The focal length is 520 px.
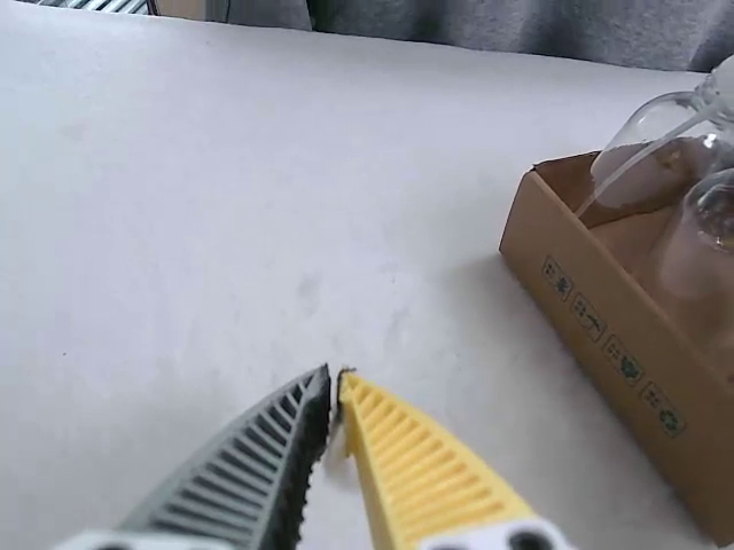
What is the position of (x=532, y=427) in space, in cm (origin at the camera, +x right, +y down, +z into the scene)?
(6.9, 6.3, 21.8)

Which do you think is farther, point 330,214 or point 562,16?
point 562,16

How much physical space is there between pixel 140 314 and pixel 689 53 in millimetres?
460

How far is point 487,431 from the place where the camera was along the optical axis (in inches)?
8.52

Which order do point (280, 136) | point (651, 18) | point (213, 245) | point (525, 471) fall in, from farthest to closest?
point (651, 18) → point (280, 136) → point (213, 245) → point (525, 471)

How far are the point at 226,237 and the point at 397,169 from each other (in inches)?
4.56

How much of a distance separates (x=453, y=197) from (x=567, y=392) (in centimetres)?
13.3

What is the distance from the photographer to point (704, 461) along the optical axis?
0.184 metres

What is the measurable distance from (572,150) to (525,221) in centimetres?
13.3

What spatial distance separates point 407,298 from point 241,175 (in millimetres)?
131

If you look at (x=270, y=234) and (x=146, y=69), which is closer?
(x=270, y=234)

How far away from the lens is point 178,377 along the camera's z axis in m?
0.222

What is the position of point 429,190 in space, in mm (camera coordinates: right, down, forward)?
(37, -52, 314)

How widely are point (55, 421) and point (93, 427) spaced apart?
0.052ft

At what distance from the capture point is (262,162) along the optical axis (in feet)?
1.053

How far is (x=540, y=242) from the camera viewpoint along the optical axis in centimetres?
24.2

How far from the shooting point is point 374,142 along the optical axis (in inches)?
13.46

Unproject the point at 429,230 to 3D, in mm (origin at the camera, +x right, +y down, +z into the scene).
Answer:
(35, -26, 291)

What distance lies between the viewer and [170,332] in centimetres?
23.6

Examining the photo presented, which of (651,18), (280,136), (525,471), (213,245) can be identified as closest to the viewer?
(525,471)

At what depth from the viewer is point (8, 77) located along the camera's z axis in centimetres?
36.7

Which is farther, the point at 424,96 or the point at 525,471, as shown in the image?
the point at 424,96

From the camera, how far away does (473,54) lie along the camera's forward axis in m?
0.432
